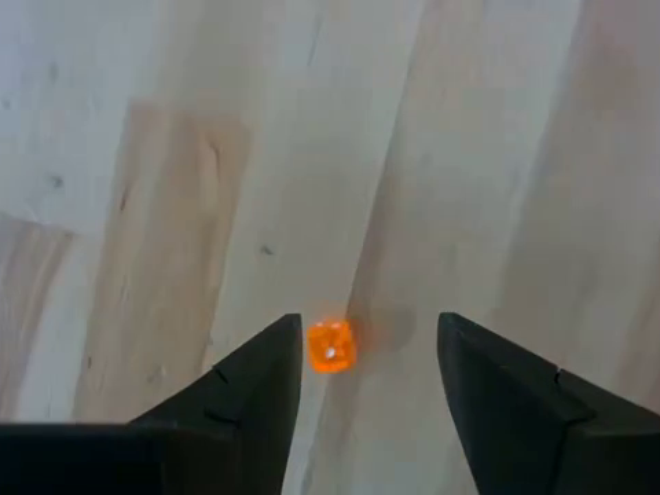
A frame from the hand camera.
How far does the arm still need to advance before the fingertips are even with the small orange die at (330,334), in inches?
1.1 in

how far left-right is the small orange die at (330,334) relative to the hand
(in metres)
Left by 0.011 m

